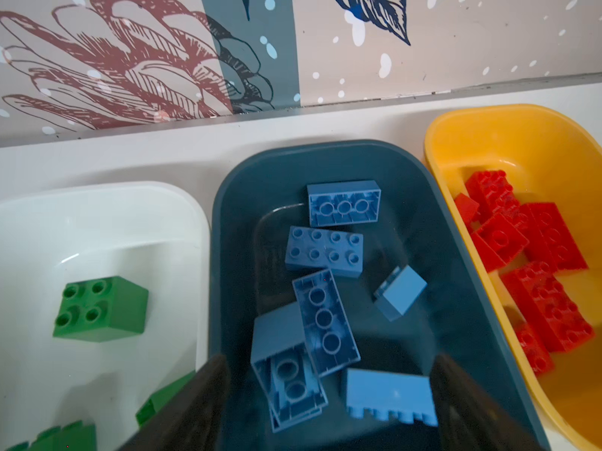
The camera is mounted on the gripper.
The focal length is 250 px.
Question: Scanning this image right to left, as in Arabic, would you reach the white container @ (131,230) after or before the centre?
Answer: After.

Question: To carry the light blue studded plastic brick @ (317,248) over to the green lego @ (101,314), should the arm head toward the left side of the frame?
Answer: Yes.

